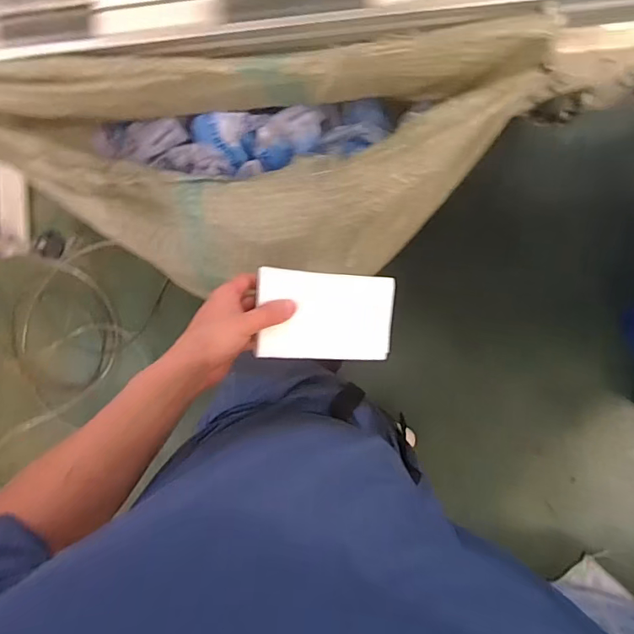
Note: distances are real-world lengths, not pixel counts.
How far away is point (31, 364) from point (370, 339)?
1519 mm

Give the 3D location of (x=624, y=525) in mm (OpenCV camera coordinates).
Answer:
(835, 567, 1300)

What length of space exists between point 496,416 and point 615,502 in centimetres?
37.7

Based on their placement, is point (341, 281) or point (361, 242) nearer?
point (341, 281)

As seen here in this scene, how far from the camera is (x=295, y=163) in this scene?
66.3 cm

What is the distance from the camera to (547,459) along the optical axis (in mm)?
1426

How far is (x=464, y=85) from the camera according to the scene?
0.642 m

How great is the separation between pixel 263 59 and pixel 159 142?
0.324m

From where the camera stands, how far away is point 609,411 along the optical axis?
1.348m

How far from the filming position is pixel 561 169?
139.8 cm

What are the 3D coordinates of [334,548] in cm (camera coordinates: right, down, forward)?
(1.2, 15.7, 32.5)

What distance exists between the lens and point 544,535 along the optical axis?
1.394m

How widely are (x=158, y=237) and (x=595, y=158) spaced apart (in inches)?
48.25

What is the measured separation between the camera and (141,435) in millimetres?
420

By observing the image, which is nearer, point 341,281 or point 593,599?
point 341,281

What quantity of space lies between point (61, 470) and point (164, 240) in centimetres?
43.0

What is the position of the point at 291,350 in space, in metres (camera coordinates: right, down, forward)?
(-0.026, 0.034, 0.489)

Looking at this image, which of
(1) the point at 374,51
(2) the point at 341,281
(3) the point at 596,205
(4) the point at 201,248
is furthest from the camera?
(3) the point at 596,205

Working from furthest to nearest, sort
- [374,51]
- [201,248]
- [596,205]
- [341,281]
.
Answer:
[596,205], [201,248], [374,51], [341,281]

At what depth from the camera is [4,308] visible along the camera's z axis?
1586 millimetres

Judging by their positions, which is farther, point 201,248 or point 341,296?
point 201,248

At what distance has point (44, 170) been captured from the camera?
683 mm

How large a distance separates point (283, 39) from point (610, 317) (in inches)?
47.33
